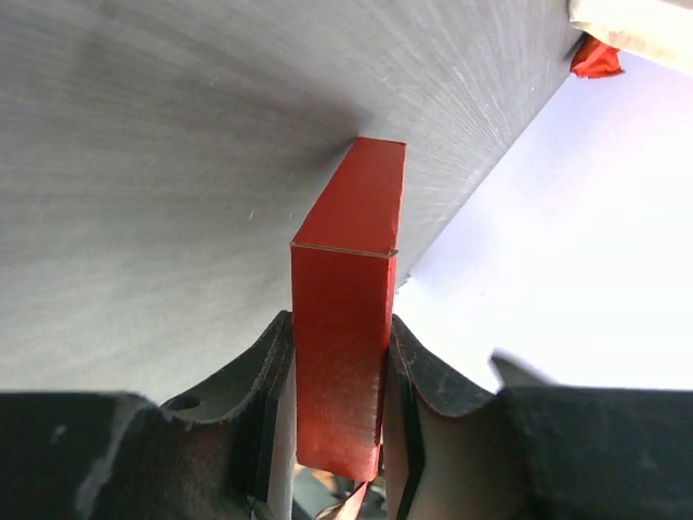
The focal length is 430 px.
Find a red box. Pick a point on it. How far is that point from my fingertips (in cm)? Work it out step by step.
Where the fingertips would meet: pixel (337, 314), depth ≈ 14.9 cm
Red box: pixel (344, 243), depth ≈ 10.4 cm
Forward = object depth - fingertip depth = 10.4 - 14.9 = -4.5 cm
Right of the fingertips ≈ 0.3 cm
Down from the fingertips ≈ -2.3 cm
Straight-line distance = sqrt(forward^2 + right^2 + down^2) = sqrt((-4.5)^2 + 0.3^2 + (-2.3)^2) = 5.1 cm
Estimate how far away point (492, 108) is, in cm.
41.0
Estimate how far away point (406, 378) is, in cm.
8.5
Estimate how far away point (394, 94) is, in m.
0.210
